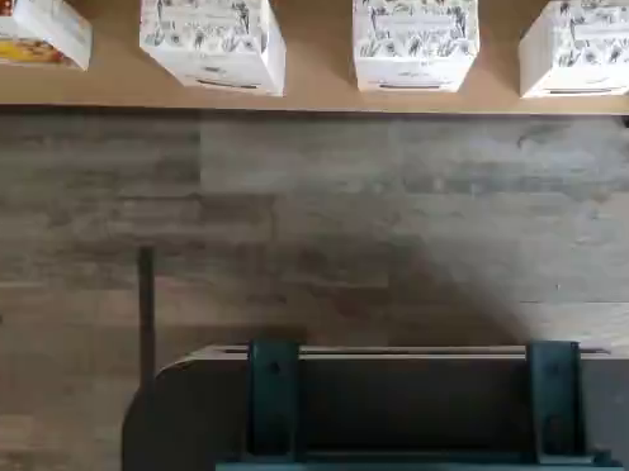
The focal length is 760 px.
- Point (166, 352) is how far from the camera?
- 40.2 in
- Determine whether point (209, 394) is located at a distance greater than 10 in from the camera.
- Yes
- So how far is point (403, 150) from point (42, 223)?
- 19.2 in
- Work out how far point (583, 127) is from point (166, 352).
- 24.4 in
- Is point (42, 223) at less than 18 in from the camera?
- No
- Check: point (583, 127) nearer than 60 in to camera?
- Yes
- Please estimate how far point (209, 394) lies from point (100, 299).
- 16.1 in
